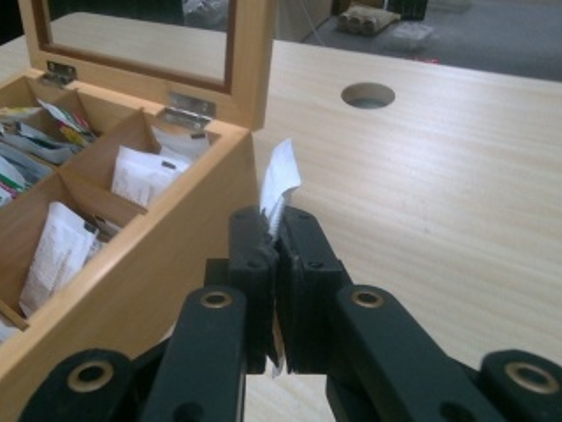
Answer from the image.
Someone wants to drag the thin white packet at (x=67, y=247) to the hinge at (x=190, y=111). Do they drag it right or left in the picture? Return JSON.
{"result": "right"}
In the image, going from the thin white packet to the lid, is the direction up or down? Return JSON.
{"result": "up"}
Which 3D move takes the wooden box at (x=139, y=65) to the thin white packet at (x=67, y=247), stated as camera left/right, up/down and forward/back distances? In mm, please. No need to be exact. Use signs: + is right and down and forward. Return JSON.
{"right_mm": -22, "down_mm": 119, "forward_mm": -62}
Seen from the wrist camera, is moving the thin white packet toward the lid a move to the right or to the left? Return JSON.
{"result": "right"}
